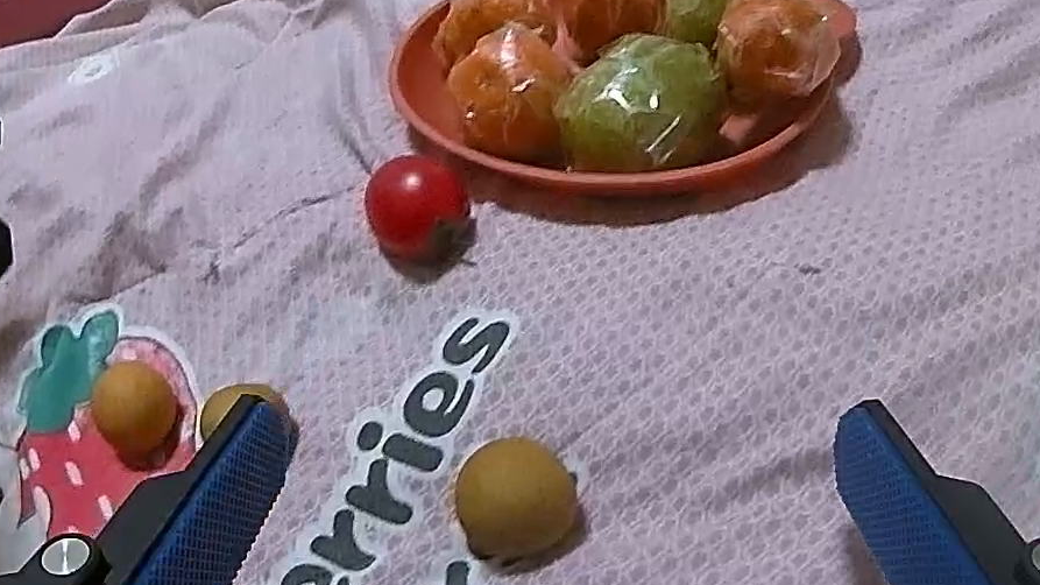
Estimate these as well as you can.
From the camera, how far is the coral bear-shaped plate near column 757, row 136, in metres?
0.209
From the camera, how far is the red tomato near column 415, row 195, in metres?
0.197
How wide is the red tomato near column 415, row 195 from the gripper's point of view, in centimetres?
3.0
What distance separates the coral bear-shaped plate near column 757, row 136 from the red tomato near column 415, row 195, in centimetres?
10.2
